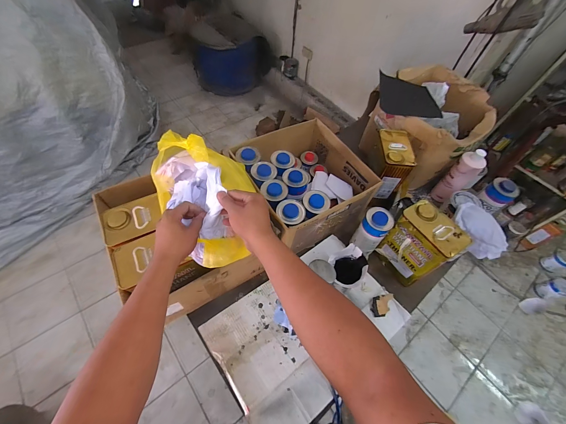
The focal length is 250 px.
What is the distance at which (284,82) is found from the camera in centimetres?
237.7

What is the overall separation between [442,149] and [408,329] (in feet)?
3.52

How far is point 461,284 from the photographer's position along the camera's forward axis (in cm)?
161.0

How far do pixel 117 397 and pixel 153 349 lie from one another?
0.215ft

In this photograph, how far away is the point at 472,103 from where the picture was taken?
98.4 centimetres

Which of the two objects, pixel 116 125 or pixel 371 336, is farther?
pixel 116 125

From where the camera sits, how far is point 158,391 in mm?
1165

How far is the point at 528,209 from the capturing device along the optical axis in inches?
66.12

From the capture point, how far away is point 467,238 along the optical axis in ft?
2.19

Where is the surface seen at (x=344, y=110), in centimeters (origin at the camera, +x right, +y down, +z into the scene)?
(49.9, -82.7, 205.4)

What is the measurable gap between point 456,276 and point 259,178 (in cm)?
153.1

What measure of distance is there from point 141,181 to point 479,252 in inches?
40.60

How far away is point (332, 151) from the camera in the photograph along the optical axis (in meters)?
0.96

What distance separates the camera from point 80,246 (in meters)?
1.46

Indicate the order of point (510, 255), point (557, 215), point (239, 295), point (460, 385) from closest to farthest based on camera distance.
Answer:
point (239, 295)
point (460, 385)
point (557, 215)
point (510, 255)

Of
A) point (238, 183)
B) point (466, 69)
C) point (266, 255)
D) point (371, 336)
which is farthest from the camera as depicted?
point (466, 69)

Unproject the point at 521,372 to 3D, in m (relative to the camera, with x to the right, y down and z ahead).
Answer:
(1.276, 0.862, 1.350)

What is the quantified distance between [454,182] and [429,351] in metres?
1.01

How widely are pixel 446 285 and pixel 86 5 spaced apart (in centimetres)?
265.9

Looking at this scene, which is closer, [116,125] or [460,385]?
[460,385]

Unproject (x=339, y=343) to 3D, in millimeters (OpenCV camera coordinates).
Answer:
(70, 161, 309)

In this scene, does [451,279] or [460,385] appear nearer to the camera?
[460,385]

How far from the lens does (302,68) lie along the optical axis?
7.299 ft
